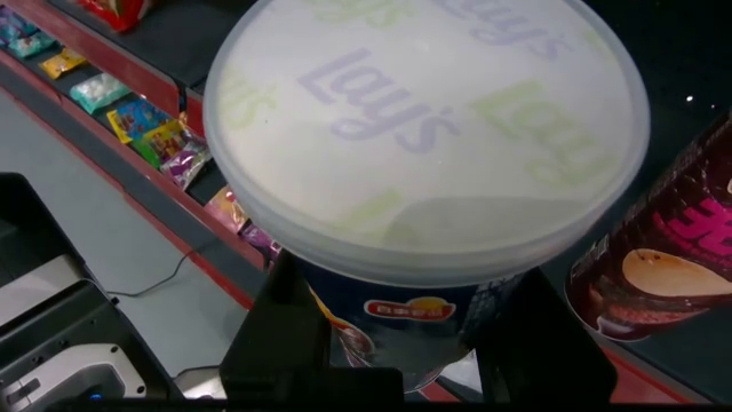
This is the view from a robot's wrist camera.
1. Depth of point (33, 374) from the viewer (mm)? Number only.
390
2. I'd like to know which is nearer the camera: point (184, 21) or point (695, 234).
point (695, 234)
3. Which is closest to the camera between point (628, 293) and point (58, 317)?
point (628, 293)
